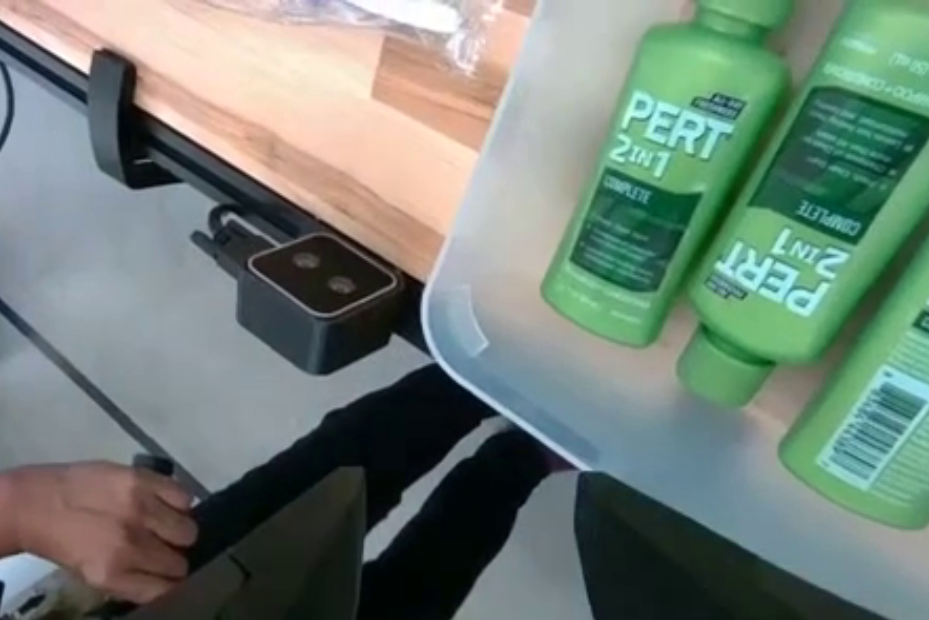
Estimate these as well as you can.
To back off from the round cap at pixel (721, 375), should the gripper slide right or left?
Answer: left
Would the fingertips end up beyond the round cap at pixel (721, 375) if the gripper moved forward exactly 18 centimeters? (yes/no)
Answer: yes
